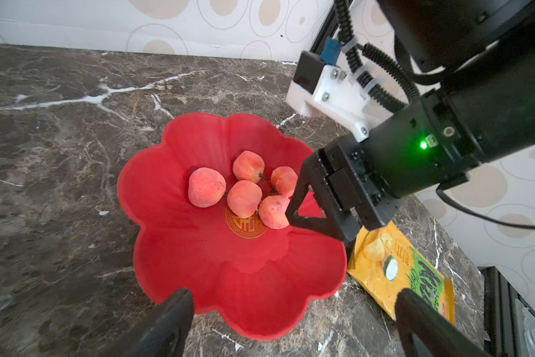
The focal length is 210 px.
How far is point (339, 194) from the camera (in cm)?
15.0
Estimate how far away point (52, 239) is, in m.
0.178
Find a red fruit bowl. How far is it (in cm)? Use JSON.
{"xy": [254, 271], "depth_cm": 24.0}
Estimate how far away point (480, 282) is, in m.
0.460
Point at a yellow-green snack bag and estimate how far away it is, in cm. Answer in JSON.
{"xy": [388, 266], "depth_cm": 31.6}
